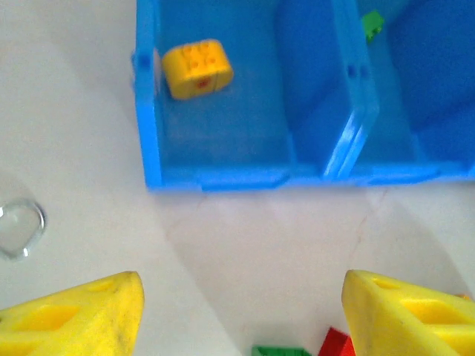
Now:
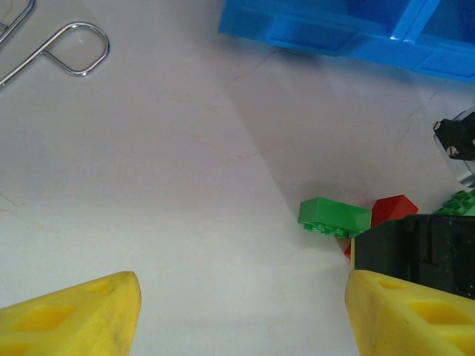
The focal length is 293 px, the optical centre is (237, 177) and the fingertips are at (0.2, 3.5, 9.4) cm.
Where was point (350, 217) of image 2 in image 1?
out of view
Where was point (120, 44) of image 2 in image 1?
[56, 212]
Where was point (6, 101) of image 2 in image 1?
out of view
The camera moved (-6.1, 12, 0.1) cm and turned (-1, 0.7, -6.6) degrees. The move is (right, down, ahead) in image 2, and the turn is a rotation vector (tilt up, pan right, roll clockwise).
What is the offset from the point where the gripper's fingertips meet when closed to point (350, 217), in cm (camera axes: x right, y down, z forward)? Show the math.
Same point in image 1: out of view, so can't triangulate
Depth by eye ≈ 22.6 cm
Right of the camera = (x - centre x) · depth / focal length = (350 - 237) · 22.6 / 293 = 8.7 cm
Down from the camera = (y - centre y) · depth / focal length = (217 - 177) · 22.6 / 293 = 3.1 cm
Offset = (right, down, depth) - fingertips = (8.7, 3.1, 22.6) - (0.2, 3.5, 9.4) = (8.5, -0.4, 13.2) cm
Would the fingertips close on that exact spot? no
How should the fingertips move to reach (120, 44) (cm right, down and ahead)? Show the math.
Same point in image 1: (56, 212)
Lens distortion: small
Without the rotation = (56, 212) rotated by (1, -0.7, 6.6) degrees = (49, 186)
Parallax in y = 186 - 44 = 142 px
Pixels from centre = 186 - 177 = 9 px
Depth = (focal length · move down - pixels from centre · move ahead) / parallax = (293 · 12 - 9 · 0.1) / 142 = (3516 - 0.9) / 142 = 3515.1 / 142 = 24.8 cm
Right of the camera ≈ -10.0 cm
Down from the camera ≈ -11.4 cm
Offset = (right, down, depth) - fingertips = (-10.0, -11.4, 24.8) - (0.2, 3.5, 9.4) = (-10.2, -14.9, 15.4) cm
Would the fingertips close on that exact spot? no
